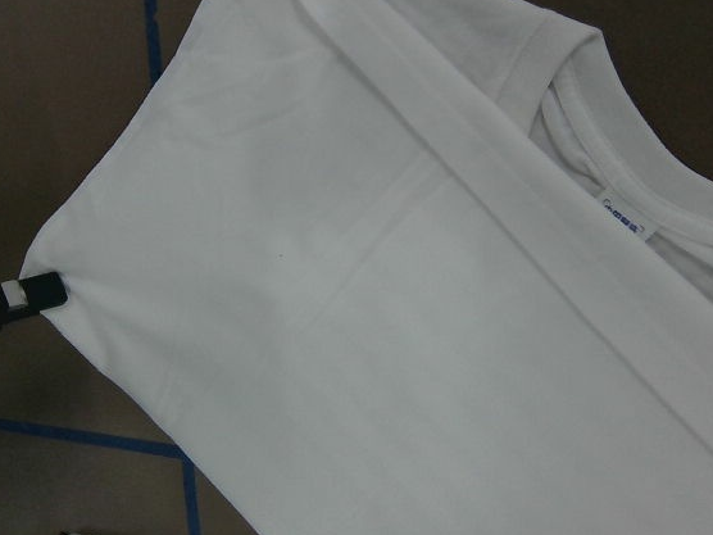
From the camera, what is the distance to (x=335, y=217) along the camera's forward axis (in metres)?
0.339

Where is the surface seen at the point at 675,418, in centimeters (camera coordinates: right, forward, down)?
(15.7, 29.9, 7.5)

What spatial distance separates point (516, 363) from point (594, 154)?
114 millimetres

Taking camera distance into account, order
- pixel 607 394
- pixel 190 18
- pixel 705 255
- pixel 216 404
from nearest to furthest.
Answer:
pixel 705 255
pixel 607 394
pixel 190 18
pixel 216 404

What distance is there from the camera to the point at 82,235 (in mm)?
394

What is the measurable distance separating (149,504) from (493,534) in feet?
0.810

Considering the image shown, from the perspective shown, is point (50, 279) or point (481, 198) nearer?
point (481, 198)

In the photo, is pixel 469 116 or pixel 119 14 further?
pixel 119 14

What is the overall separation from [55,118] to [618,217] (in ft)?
1.193

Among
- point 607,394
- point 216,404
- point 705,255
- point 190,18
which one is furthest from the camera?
point 216,404

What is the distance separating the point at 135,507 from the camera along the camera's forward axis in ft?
1.434

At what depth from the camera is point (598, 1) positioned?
276 mm

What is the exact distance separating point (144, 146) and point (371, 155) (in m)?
0.156

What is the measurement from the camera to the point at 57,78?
1.306 feet

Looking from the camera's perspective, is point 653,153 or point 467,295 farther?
point 467,295

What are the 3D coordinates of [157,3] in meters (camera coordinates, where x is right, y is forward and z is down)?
(-0.124, 0.360, -0.164)

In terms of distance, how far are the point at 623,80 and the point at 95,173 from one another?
322 mm

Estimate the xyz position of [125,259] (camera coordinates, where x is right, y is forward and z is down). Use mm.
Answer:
(-152, 386, -5)

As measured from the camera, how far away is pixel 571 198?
11.46 inches

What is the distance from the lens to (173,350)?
0.383 meters

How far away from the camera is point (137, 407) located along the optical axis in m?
0.419

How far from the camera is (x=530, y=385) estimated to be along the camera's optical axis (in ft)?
1.045

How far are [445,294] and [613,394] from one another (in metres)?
0.097
